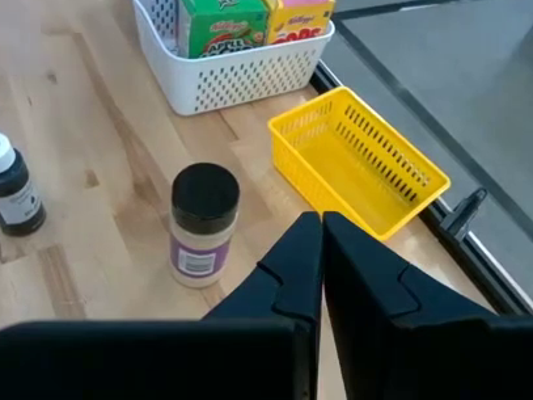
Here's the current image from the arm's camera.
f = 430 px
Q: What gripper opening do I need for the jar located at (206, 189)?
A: 4.2 cm
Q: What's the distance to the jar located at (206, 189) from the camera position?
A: 28.0 cm
